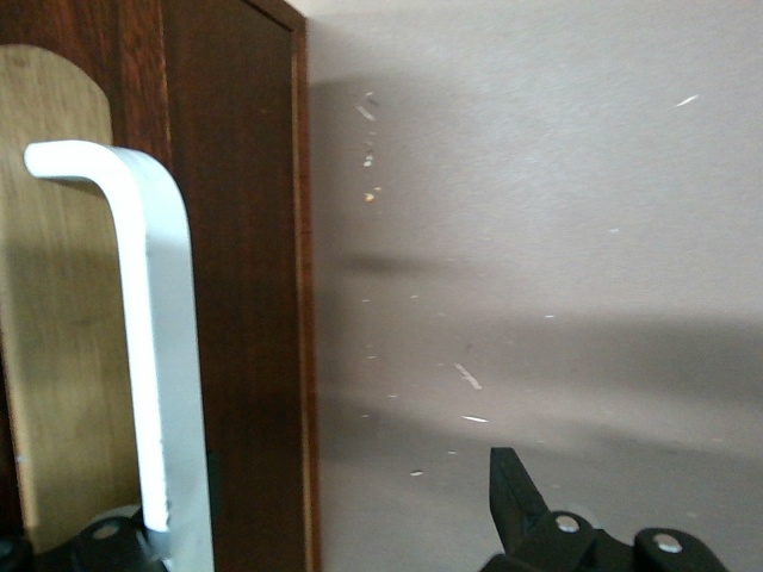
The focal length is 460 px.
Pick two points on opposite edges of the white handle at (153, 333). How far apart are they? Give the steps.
Actual size: about 9.4 cm
Opposite edges: (91, 143), (208, 497)
Apparent size = sqrt((208 - 91)^2 + (497 - 143)^2) = 373 px
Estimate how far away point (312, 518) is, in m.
0.279
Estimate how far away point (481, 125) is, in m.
0.214
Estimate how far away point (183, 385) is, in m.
0.113
